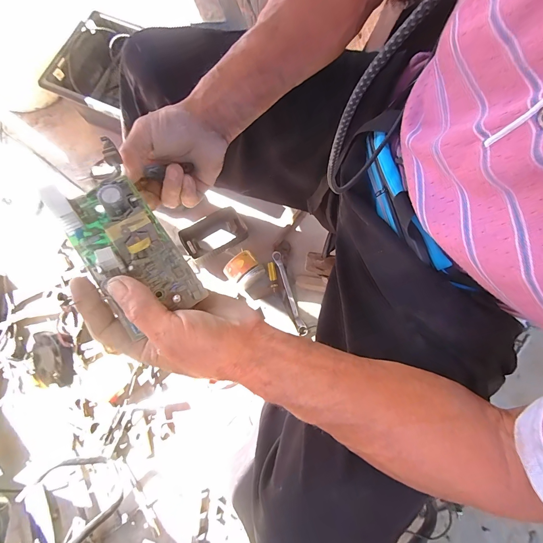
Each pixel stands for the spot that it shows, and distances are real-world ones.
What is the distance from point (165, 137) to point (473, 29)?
26.9cm

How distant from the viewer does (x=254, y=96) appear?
0.336 metres

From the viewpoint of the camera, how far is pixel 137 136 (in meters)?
0.302

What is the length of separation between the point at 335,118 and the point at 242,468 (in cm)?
55.2

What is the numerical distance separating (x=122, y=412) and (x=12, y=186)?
27.21 inches

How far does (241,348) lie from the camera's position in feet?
0.785

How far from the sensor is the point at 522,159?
188mm

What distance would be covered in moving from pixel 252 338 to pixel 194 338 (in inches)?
1.95

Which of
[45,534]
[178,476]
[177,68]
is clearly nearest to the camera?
[177,68]

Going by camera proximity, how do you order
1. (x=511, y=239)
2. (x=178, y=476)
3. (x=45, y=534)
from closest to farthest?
(x=511, y=239)
(x=45, y=534)
(x=178, y=476)

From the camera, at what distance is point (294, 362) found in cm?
24.9

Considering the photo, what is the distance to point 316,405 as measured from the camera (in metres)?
0.244

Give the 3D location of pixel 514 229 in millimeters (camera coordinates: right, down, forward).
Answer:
(172, -30, 219)

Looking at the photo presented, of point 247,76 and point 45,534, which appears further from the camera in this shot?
point 45,534

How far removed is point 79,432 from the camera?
73.2 cm

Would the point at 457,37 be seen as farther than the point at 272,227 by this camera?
No

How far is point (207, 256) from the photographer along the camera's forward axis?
0.759 meters

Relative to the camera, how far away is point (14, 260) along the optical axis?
830mm

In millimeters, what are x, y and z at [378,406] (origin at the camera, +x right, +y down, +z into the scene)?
(85, 107, 244)

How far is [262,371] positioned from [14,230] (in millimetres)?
944

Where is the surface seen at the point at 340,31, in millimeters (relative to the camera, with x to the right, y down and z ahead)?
(74, -258, 332)

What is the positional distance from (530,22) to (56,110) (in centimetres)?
113.3

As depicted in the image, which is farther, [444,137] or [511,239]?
[444,137]
